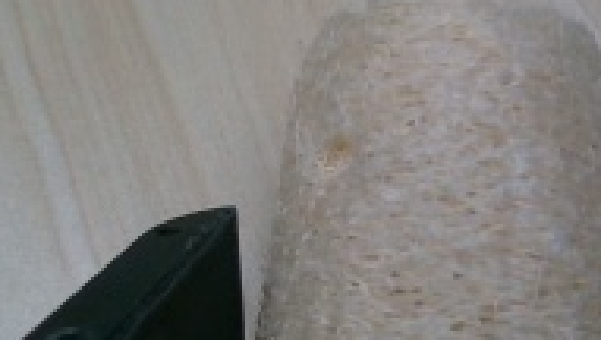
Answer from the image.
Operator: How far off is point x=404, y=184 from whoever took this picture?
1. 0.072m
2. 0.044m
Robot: 1. 0.072m
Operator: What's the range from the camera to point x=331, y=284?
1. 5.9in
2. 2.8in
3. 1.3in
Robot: 2. 2.8in
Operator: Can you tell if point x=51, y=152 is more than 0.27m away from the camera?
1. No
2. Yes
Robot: 1. No
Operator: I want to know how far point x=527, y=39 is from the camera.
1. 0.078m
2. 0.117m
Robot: 1. 0.078m
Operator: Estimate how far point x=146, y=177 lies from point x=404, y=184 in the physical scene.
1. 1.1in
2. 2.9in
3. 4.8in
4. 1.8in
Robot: 2. 2.9in
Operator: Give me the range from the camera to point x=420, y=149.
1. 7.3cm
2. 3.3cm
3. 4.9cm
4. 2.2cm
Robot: 1. 7.3cm
